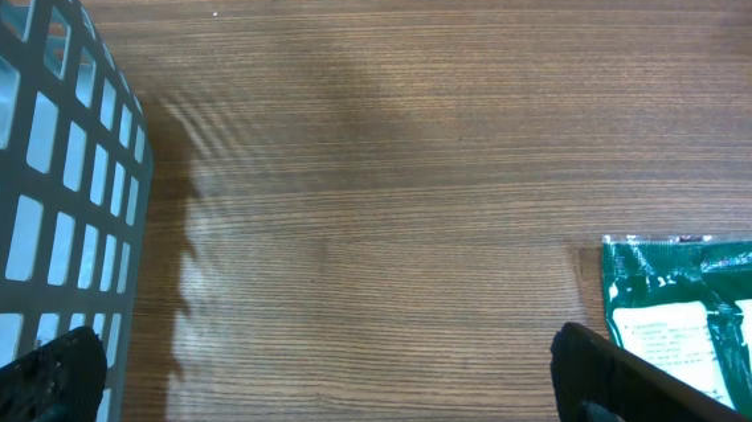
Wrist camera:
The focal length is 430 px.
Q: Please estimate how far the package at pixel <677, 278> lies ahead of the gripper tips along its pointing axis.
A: Roughly 15.2 cm.
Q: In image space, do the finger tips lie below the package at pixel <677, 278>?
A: Yes.
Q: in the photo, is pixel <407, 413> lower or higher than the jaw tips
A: In the photo, pixel <407, 413> appears lower than the jaw tips.
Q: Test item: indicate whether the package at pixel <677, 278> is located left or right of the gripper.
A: The answer is right.
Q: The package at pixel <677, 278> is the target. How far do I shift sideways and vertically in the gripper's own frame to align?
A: Go 22.3 cm right and 9.4 cm down.
